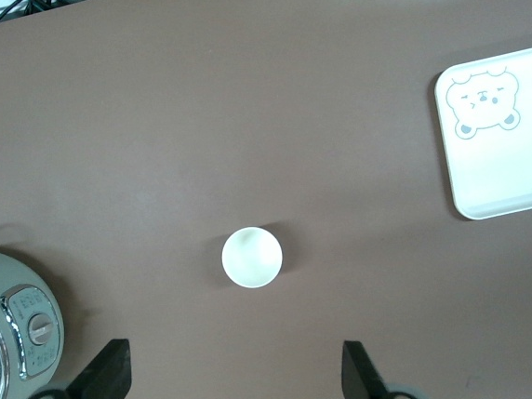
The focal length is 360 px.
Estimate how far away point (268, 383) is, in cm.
55.6
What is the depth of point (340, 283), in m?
0.541
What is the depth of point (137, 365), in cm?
56.0
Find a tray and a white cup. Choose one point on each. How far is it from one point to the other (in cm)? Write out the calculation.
Tray: at (494, 100), depth ≈ 51.1 cm
White cup: at (252, 252), depth ≈ 51.9 cm
Offset in the image plane ≈ 40.8 cm
Depth offset = 51.9 - 51.1 = 0.8 cm
Total distance = sqrt(offset in the image plane^2 + depth offset^2) = sqrt(40.8^2 + 0.8^2) = 40.8 cm
